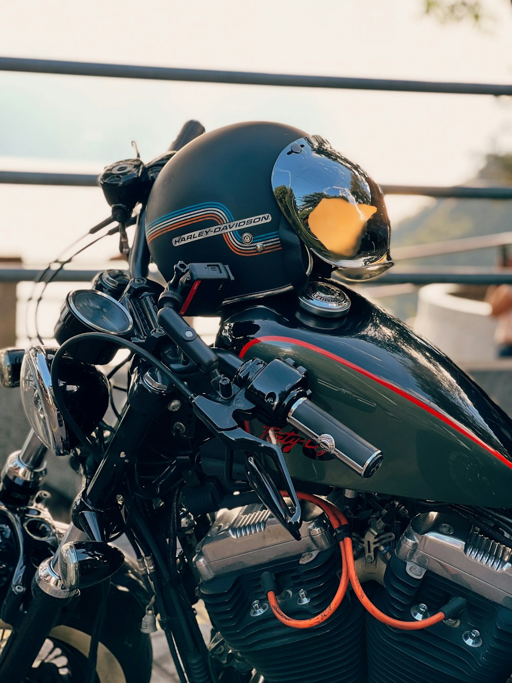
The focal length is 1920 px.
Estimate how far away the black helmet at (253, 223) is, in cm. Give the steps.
Opposite edges: (145, 214), (388, 214)
True size: about 31.3 cm
Size in the image = 388 - 145 = 243 px
Distance = focal length * true size / size in the image = 1920 * 31.3 / 243 = 247.3 cm
